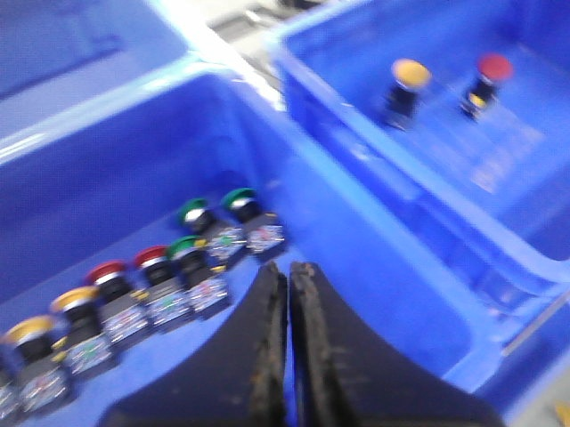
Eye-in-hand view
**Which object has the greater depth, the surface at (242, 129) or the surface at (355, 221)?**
the surface at (242, 129)

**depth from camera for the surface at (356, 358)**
7.6 cm

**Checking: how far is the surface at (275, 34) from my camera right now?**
41.8 cm

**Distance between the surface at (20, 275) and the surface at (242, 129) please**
25.2 cm

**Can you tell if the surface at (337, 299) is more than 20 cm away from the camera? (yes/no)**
no

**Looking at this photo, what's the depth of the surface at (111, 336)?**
38.7 cm

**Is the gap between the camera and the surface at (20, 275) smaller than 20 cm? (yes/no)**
no

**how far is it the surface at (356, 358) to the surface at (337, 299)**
2.8 cm

